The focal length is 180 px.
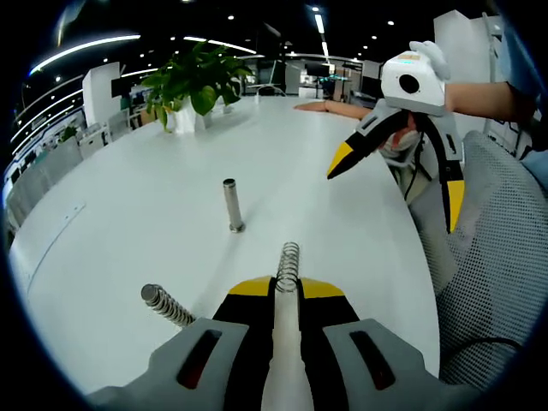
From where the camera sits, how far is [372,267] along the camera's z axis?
15.0cm

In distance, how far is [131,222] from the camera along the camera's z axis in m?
0.184

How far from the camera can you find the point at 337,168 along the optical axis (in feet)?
0.699

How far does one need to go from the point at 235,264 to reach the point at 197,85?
48.6cm

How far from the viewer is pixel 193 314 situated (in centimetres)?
11.0

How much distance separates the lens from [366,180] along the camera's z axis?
0.281m

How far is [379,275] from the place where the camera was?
0.142 metres

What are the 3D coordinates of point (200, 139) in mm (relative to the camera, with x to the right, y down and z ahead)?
(-221, -164, 443)

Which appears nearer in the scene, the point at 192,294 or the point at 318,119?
the point at 192,294

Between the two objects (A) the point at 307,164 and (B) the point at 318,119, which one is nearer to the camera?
(A) the point at 307,164

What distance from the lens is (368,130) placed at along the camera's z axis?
0.636 feet

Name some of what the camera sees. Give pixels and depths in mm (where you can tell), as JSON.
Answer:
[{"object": "bare pin", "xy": [229, 205], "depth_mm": 166}, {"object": "spring", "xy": [288, 261], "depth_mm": 140}, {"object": "mesh chair", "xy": [488, 283]}]

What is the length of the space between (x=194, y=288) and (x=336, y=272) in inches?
4.92

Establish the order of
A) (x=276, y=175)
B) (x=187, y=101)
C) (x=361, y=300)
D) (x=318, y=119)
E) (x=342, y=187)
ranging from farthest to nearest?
(x=318, y=119), (x=187, y=101), (x=276, y=175), (x=342, y=187), (x=361, y=300)

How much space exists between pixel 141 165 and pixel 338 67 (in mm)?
5856

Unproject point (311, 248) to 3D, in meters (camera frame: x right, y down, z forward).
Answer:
(0.029, 0.047, 0.171)

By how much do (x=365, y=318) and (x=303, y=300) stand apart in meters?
0.074

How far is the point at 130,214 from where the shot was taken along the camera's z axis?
0.643 ft
